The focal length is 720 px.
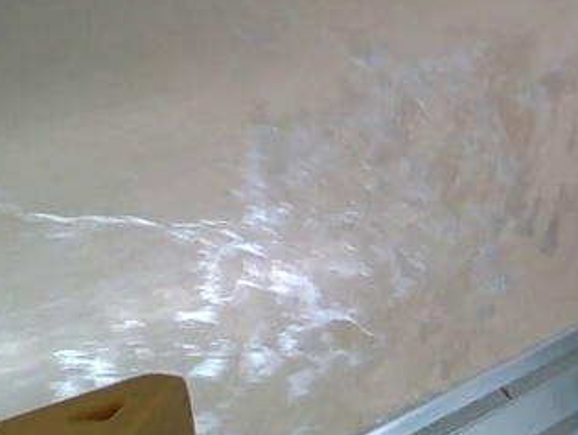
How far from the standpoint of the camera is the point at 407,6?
9.26 inches

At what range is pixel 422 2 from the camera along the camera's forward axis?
0.24 meters

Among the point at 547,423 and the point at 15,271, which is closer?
the point at 15,271

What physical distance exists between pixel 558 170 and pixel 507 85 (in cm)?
4.5

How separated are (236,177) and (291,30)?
0.05m

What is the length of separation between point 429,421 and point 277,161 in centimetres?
11.8

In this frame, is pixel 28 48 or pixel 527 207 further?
pixel 527 207

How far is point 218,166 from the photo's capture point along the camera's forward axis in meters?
0.22

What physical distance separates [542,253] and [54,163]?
185 millimetres

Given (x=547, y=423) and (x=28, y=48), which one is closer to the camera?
(x=28, y=48)

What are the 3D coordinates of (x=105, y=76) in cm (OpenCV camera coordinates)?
(-4.9, -3.8, 19.9)

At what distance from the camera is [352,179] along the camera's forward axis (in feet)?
0.78

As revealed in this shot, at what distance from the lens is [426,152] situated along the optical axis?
0.25 m

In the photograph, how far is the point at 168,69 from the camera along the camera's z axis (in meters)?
0.20

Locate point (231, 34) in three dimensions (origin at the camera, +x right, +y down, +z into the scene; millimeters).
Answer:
(-17, -54, 211)

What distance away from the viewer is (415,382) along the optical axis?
0.27 metres

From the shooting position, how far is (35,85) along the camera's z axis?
19.2 cm

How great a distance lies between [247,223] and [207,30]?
5.9cm

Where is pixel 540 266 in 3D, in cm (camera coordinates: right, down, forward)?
(10.1, 2.0, 28.3)

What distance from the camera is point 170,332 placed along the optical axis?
0.22 meters
